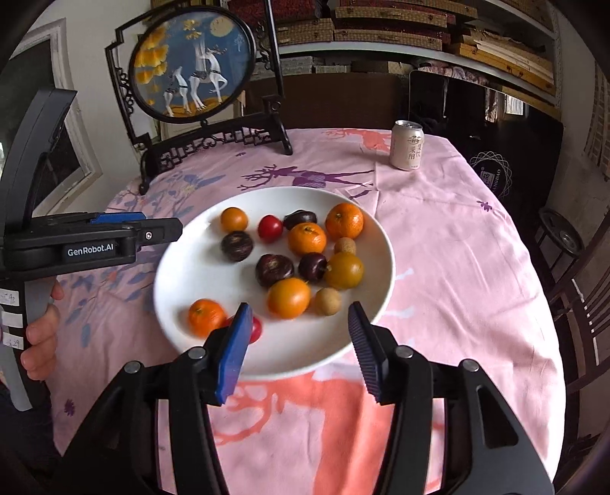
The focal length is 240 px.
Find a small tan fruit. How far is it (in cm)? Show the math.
Position in the image: (327, 301)
Endpoints: (314, 301), (341, 301)
Apparent span = 341 - 314 = 27 px
Actual span: about 2.4 cm
Depth = focal length * actual span / apparent span = 240 * 2.4 / 27 = 21.3 cm
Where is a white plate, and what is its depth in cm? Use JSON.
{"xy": [193, 270], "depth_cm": 26.4}
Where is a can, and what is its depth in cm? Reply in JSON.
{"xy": [407, 134], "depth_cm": 36.0}
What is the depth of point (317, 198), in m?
0.312
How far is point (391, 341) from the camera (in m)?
0.085
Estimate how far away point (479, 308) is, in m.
0.190
